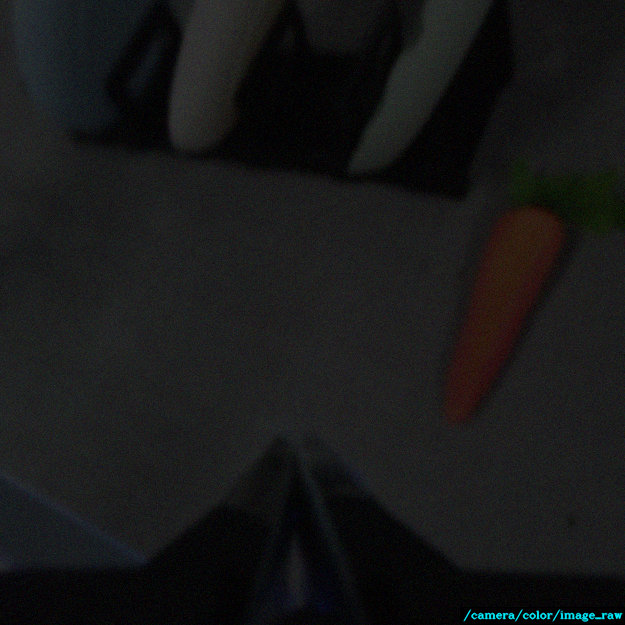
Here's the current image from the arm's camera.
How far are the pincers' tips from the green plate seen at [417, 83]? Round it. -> 26cm
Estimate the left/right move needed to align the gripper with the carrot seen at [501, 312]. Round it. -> Right 12cm
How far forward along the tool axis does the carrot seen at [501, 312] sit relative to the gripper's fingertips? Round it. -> 23cm
